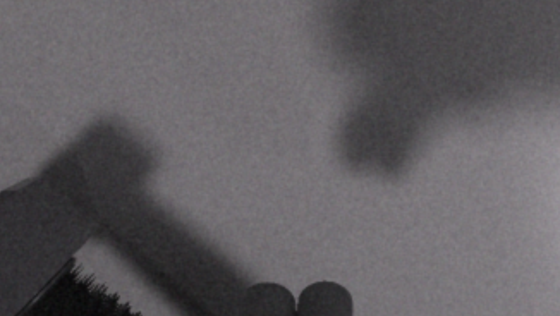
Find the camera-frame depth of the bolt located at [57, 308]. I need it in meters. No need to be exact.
0.14

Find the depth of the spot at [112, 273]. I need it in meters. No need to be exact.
0.16

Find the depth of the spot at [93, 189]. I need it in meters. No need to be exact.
0.15

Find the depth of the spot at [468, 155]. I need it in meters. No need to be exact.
0.12

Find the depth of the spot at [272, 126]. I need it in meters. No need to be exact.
0.13

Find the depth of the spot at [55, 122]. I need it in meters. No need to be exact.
0.14

